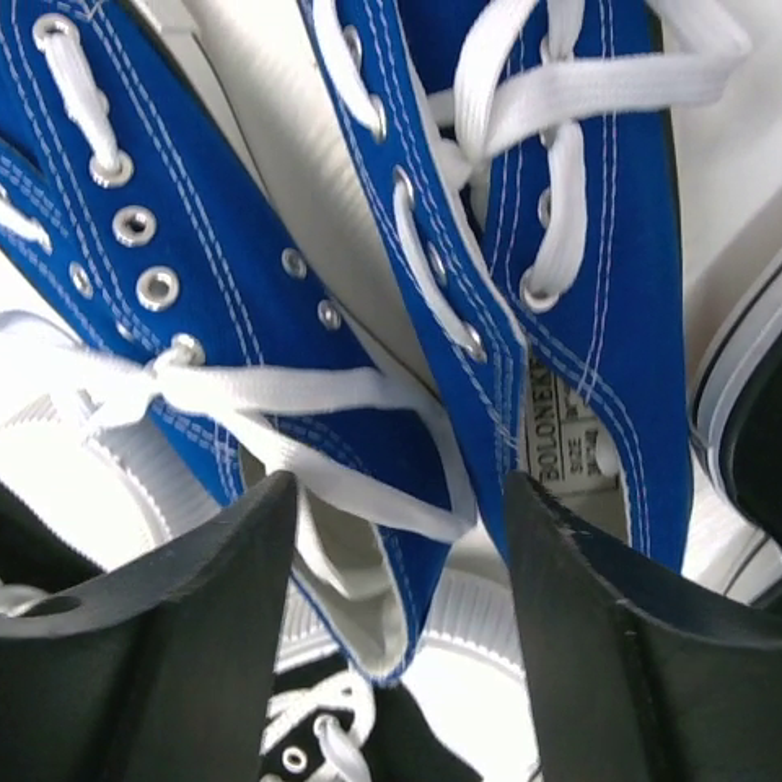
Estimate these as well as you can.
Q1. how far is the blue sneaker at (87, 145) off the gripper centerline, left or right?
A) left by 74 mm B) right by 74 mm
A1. A

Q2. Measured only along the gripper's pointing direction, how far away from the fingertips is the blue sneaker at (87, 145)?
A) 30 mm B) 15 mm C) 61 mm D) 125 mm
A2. C

